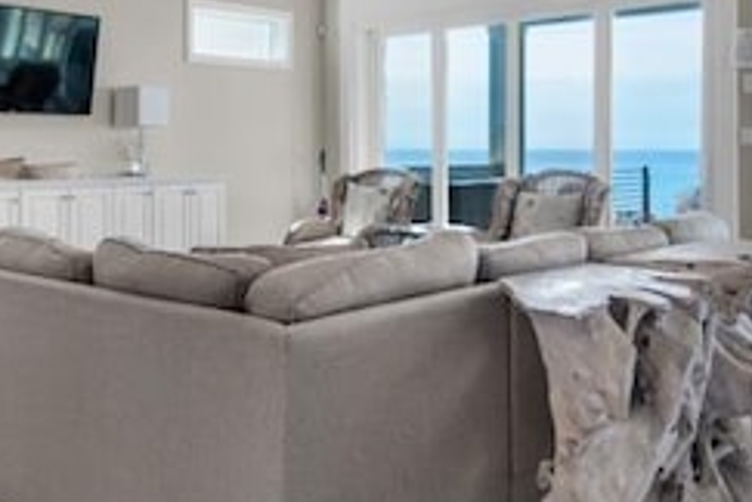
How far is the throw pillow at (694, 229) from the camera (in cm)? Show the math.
Edge pixels: (662, 228), (728, 225)
True size ≈ 26.2 cm
Size in pixels = √((728 - 662)² + (228 - 225)²) = 66 px
Focal length ≈ 930 px
Depth = focal length · true size / size in pixels = 930 · 26.2 / 66 = 369.2 cm
